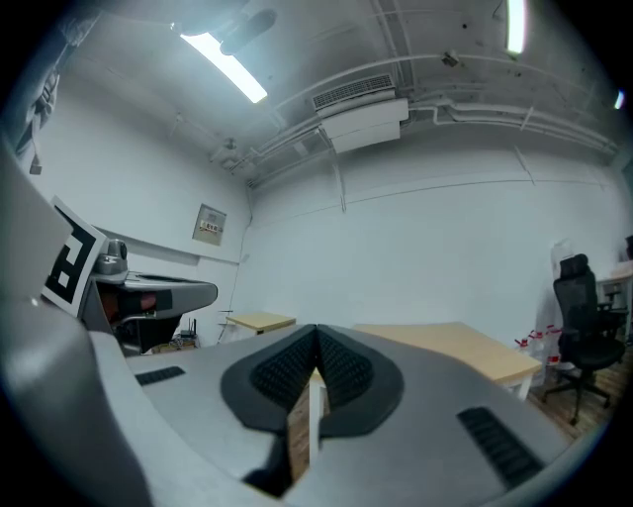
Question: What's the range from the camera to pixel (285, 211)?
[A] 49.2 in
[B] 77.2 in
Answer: B

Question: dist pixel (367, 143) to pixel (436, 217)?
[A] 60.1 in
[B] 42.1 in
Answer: B

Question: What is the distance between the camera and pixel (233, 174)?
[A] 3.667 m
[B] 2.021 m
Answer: B

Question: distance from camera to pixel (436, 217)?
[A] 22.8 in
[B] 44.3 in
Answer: B

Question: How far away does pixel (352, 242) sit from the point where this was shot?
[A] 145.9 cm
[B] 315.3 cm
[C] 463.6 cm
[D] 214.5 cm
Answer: A

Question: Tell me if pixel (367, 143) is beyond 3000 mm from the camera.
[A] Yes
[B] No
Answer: B

